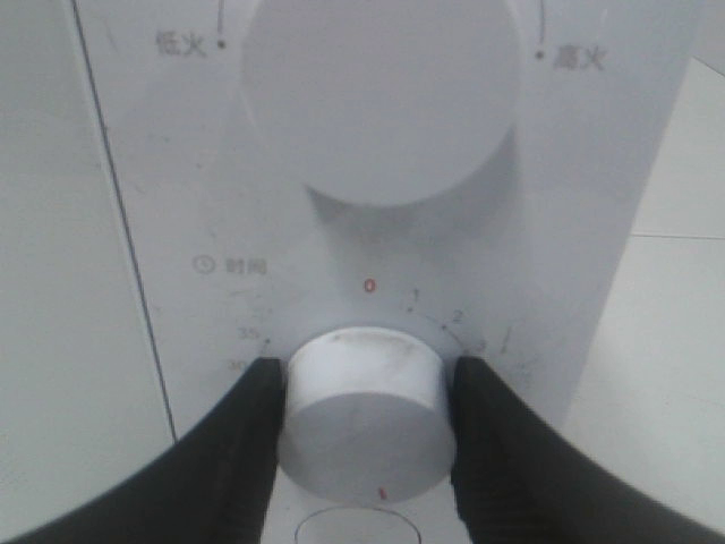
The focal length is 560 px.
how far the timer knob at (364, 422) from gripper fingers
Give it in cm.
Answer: 1.2 cm
